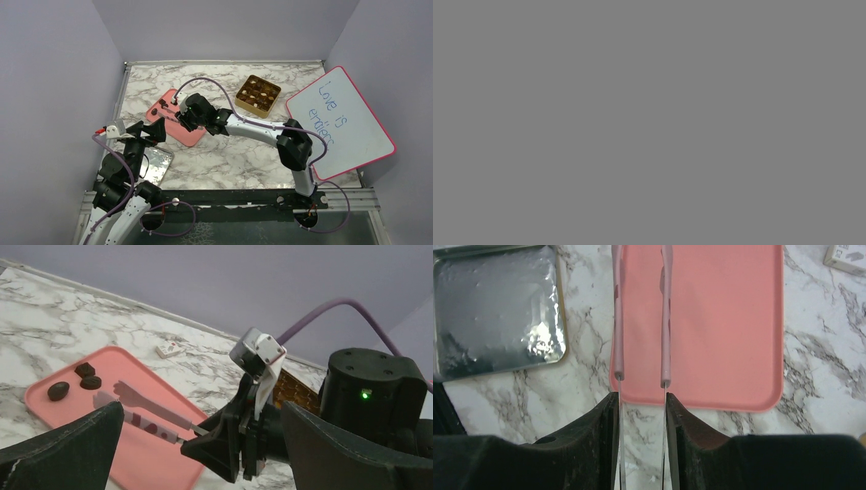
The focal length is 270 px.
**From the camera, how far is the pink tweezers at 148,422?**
Approximately 0.336 metres

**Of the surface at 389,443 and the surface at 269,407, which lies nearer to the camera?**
The surface at 389,443

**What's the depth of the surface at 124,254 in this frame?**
Approximately 0.647 metres

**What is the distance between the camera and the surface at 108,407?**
Approximately 0.130 metres

